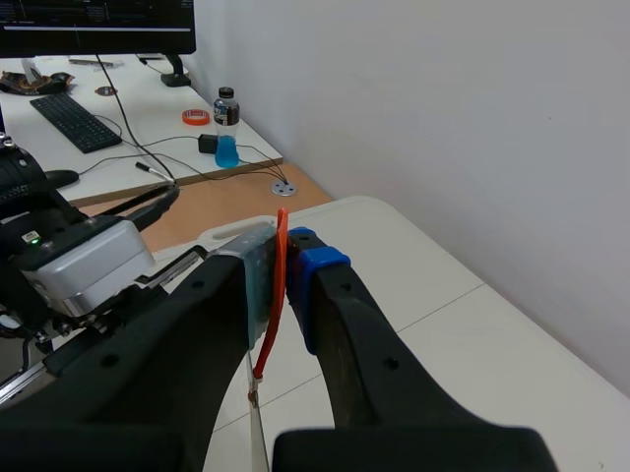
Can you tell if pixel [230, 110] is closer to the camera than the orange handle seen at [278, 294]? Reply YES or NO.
NO
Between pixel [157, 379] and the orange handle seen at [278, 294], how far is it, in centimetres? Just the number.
5.5
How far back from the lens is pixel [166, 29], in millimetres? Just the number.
1256
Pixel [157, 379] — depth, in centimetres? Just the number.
6.8
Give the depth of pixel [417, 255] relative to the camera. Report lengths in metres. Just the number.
0.622
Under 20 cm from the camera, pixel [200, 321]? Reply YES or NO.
YES
